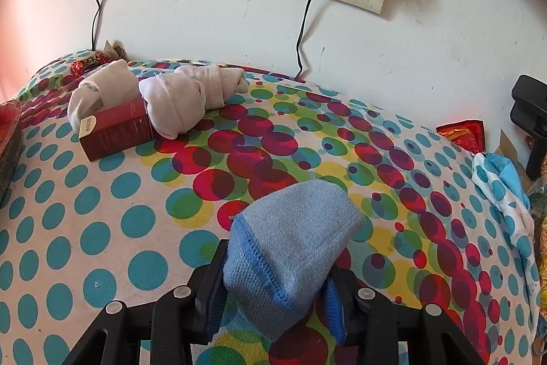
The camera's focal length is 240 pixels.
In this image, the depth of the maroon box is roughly 14 cm.
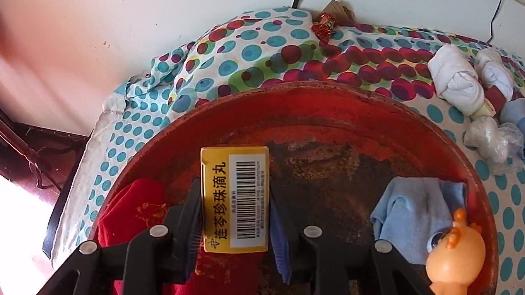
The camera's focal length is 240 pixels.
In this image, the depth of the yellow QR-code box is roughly 10 cm.
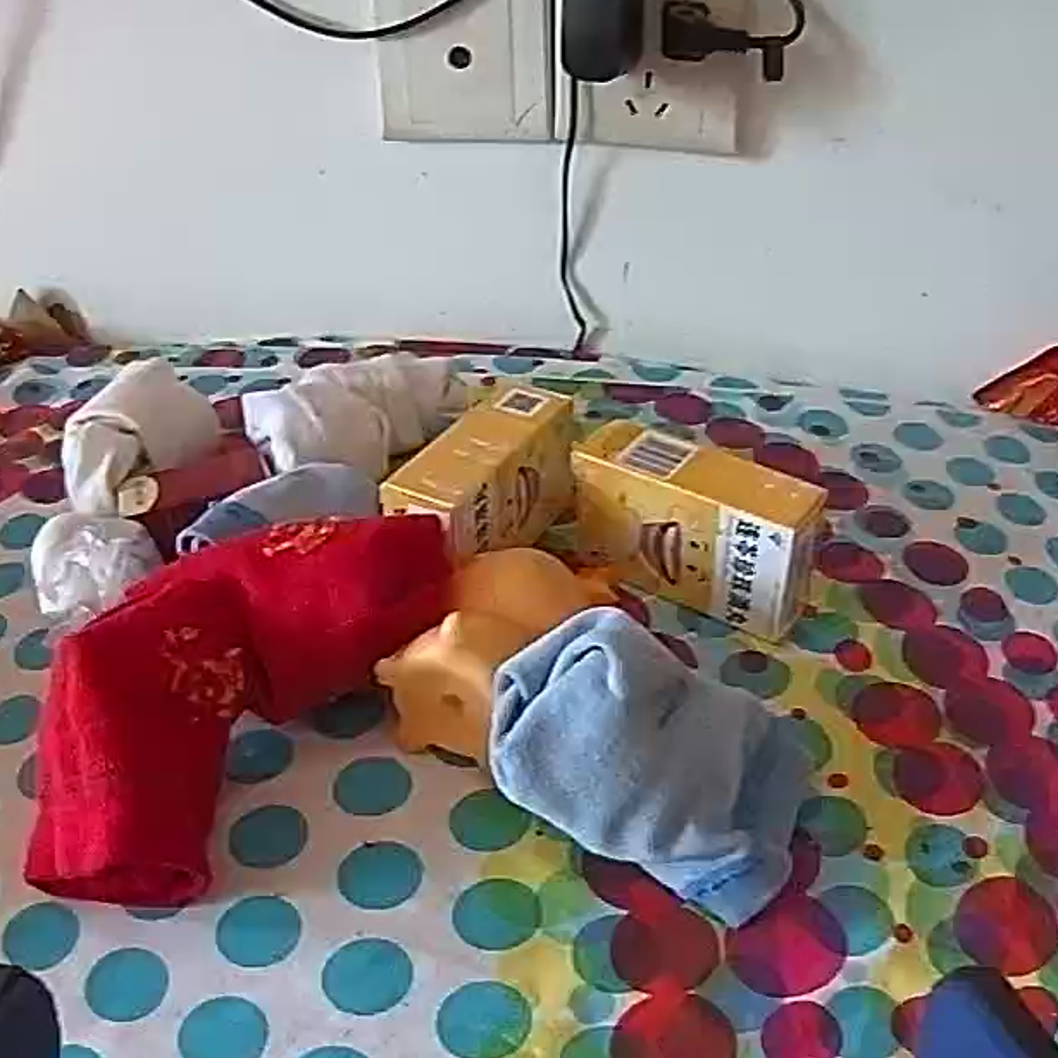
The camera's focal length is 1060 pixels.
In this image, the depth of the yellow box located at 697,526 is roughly 35 cm.
